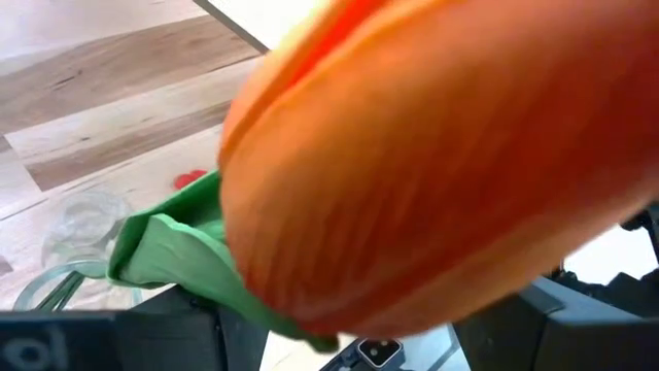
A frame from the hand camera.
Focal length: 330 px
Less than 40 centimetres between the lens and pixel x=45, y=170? Yes.
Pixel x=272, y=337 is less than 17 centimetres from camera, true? No.
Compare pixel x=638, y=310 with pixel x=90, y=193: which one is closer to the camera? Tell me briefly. pixel x=638, y=310
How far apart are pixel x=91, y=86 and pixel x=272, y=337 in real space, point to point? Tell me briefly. Approximately 29.3 centimetres.
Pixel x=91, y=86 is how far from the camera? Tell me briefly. Approximately 24.6 centimetres.
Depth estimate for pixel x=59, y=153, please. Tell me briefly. About 24.2 centimetres from the camera.
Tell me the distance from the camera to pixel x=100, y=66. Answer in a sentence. Pixel x=100, y=66 sits about 24.7 centimetres away.
